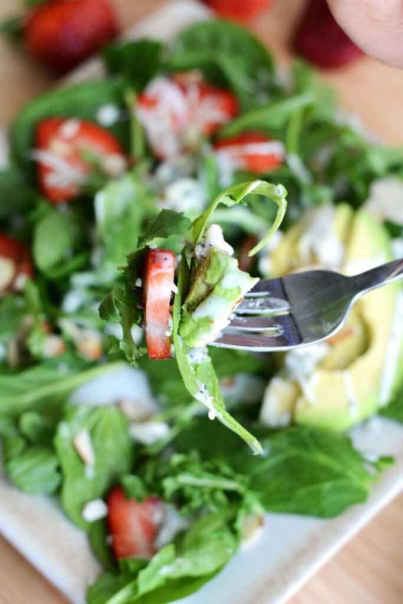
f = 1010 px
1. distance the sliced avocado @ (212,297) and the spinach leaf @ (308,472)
5.2 inches
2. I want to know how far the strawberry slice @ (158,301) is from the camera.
9.7 inches
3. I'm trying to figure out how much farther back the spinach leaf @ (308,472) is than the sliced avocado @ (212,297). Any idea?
4.4 inches
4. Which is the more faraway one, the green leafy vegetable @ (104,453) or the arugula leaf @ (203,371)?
the green leafy vegetable
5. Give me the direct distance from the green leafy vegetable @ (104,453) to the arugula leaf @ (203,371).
4.3 inches
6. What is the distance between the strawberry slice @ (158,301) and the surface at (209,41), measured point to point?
9.7 inches
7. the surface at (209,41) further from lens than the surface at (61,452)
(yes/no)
yes
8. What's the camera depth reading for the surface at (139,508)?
14.0 inches
